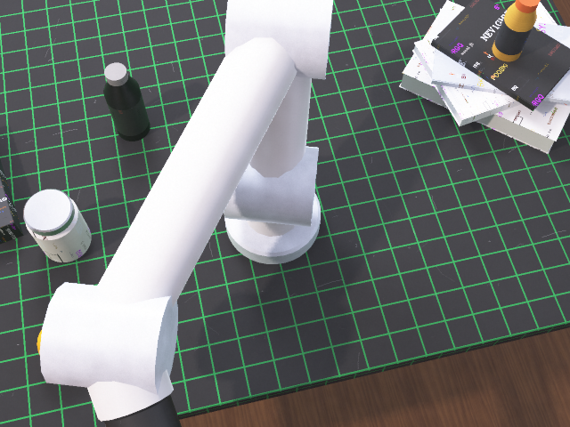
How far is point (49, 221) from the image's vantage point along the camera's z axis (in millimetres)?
919

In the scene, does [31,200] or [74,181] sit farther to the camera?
[74,181]

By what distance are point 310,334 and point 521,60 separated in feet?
1.680

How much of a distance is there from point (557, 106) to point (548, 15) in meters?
0.160

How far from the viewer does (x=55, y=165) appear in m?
1.072

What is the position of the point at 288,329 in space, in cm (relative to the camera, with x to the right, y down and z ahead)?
(0.4, 15.4, 96.2)

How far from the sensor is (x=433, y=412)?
67.86 inches

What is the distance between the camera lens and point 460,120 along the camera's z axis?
41.72 inches

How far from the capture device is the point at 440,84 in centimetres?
107.4

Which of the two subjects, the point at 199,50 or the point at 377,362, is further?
the point at 199,50

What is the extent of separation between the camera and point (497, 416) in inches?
67.71

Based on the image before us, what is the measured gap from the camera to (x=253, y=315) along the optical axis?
3.183 ft

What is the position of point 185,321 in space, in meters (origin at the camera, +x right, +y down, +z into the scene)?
(-0.132, 0.144, 0.966)

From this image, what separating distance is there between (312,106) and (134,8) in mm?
352

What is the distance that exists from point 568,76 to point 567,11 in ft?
4.500

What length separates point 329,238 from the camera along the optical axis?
102.1cm

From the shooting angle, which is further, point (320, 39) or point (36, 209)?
point (36, 209)
